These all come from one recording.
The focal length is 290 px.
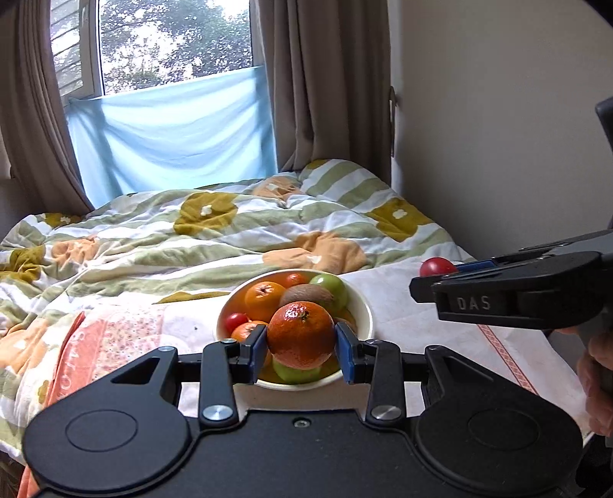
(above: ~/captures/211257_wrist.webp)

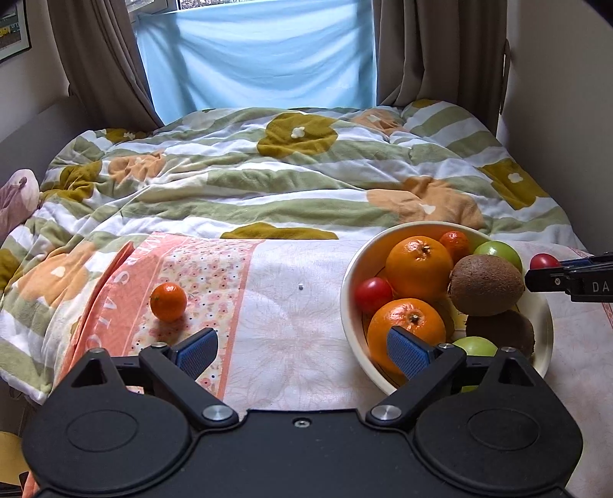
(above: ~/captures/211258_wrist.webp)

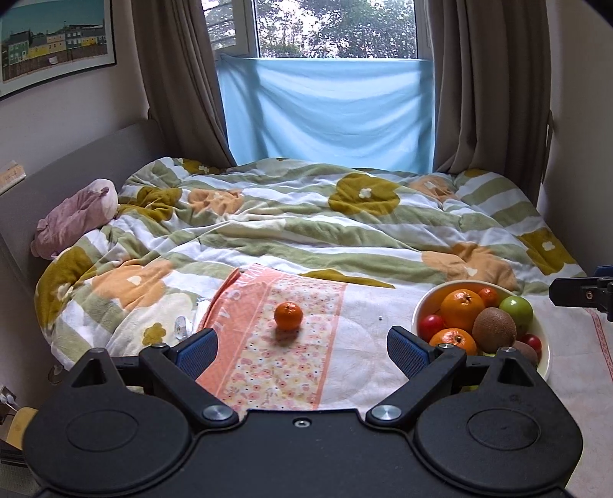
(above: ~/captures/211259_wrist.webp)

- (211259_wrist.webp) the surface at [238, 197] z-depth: 1.092 meters
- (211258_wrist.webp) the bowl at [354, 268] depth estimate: 0.243 meters
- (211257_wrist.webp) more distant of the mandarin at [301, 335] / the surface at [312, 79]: The surface at [312, 79]
